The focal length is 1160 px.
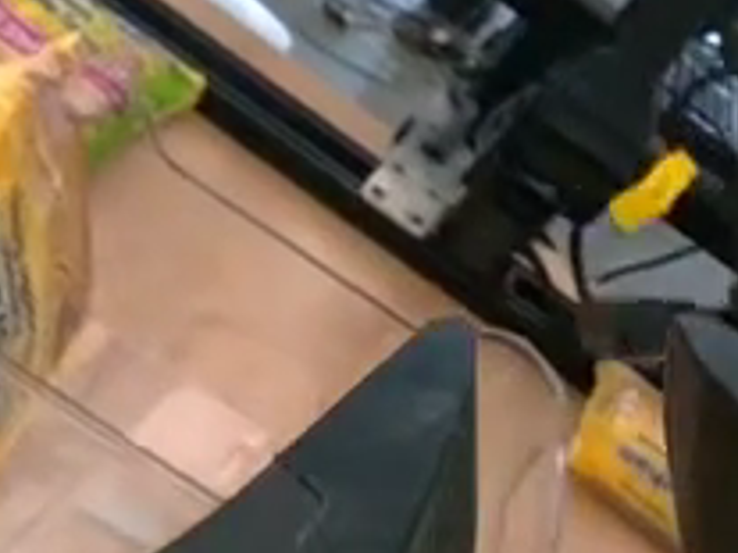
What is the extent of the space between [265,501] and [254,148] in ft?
2.259

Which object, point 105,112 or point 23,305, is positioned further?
point 105,112

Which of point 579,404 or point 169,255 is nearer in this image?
point 169,255

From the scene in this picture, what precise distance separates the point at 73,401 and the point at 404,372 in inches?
15.99

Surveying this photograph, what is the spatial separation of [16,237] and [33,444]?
8.7 cm

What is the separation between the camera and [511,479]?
24.39 inches

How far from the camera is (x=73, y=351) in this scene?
1.670 ft

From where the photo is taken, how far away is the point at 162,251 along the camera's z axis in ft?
1.989

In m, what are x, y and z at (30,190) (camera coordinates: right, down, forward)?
(-0.118, -0.031, 0.418)

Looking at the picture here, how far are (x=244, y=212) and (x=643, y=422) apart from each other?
0.267 m

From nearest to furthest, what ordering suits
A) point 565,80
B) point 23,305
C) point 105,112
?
point 23,305 → point 105,112 → point 565,80

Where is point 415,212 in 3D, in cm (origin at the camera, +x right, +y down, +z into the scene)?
(3.2, -4.3, 75.8)

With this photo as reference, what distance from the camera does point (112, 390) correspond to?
1.645 feet

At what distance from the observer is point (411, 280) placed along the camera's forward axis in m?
0.734

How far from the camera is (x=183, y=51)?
2.577ft

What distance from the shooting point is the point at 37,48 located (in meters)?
0.593

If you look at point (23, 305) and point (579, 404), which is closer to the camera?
point (23, 305)

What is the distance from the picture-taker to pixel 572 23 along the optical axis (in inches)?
41.47

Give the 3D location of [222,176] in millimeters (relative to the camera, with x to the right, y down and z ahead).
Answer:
(-86, -61, 702)

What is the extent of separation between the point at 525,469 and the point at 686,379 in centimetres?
55.0

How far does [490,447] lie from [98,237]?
23.4 centimetres

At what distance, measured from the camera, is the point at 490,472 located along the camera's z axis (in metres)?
0.615

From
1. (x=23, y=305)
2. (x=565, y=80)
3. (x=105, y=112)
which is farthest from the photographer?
(x=565, y=80)
